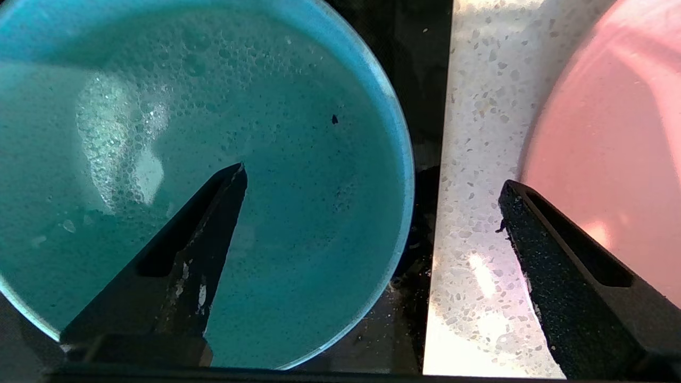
[INFO] the point at (451, 31) camera range (centimeters): 13.2
[INFO] the blue bowl at (298, 224) depth (from camera) (centimeters): 14.6
[INFO] distance camera to the point at (579, 44) (centimeters): 13.8
